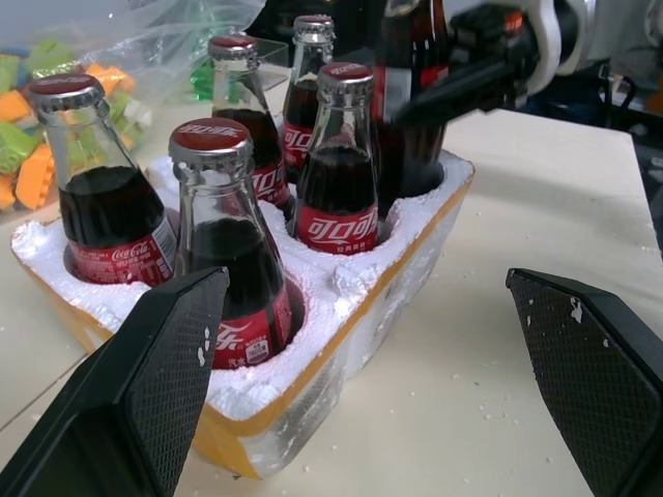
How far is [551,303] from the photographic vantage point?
8.4 centimetres

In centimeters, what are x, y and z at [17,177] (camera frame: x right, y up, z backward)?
(-29.1, 6.8, -37.6)

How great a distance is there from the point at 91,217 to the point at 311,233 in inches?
4.24

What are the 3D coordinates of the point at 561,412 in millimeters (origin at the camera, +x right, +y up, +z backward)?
(46, -32, -80)

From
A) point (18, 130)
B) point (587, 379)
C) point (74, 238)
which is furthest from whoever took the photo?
point (18, 130)

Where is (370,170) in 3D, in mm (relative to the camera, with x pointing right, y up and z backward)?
(21, 42, -216)

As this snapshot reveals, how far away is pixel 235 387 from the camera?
16.0cm

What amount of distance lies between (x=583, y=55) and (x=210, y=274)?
26.6 cm

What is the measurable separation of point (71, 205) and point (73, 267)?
0.035m

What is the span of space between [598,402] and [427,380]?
8.34 inches

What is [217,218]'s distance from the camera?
14.8 cm

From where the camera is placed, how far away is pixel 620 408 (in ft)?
0.208

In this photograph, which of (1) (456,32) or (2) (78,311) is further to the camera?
(1) (456,32)

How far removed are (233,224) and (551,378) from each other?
0.113m

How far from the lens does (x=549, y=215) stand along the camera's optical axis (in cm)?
42.9

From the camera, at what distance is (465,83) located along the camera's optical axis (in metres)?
0.218

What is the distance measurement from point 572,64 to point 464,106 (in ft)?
0.278

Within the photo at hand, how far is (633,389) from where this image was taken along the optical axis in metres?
0.061

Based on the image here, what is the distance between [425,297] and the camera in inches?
12.87

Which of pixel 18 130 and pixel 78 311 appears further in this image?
pixel 18 130

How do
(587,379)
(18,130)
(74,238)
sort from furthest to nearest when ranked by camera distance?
1. (18,130)
2. (74,238)
3. (587,379)

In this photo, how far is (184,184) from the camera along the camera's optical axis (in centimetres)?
14.1

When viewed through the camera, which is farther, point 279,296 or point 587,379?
point 279,296
